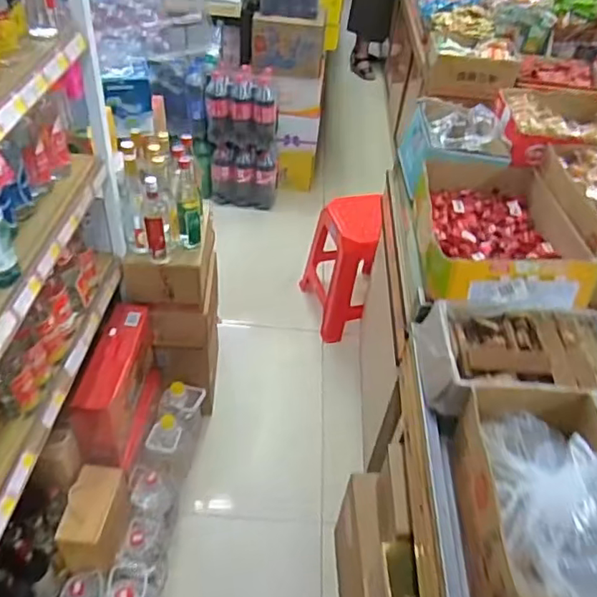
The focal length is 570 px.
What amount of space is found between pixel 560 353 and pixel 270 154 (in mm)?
1867

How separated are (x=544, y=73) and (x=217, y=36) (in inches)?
52.96

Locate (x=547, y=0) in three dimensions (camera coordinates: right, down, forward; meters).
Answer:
(0.963, -1.155, 2.201)

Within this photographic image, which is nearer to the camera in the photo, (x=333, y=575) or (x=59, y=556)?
(x=59, y=556)

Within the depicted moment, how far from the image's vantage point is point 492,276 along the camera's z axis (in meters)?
1.124

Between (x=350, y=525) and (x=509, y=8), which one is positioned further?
(x=509, y=8)

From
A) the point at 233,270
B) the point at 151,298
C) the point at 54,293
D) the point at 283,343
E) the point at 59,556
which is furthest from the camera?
the point at 233,270

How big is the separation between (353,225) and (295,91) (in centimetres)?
84.7

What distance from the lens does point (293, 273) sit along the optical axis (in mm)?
2780

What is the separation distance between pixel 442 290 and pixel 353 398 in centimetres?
121.2

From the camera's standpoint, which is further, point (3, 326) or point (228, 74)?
point (228, 74)

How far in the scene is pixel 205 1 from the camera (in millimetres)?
2293

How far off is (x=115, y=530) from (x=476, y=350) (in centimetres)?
97.5

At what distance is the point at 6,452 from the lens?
109.9 centimetres

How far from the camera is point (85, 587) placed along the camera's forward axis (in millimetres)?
1343

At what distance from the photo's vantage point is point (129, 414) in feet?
4.954

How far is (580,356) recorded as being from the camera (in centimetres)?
106.2

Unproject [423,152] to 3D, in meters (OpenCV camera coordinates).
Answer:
(0.311, -0.365, 1.416)

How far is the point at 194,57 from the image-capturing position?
92.36 inches

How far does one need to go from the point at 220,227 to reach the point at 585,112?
1653 mm

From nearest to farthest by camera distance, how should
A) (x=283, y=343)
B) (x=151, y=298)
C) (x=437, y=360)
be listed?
1. (x=437, y=360)
2. (x=151, y=298)
3. (x=283, y=343)

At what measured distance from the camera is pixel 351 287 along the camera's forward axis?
2.132 metres

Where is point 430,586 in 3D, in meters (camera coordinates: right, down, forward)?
(0.220, 0.480, 0.947)
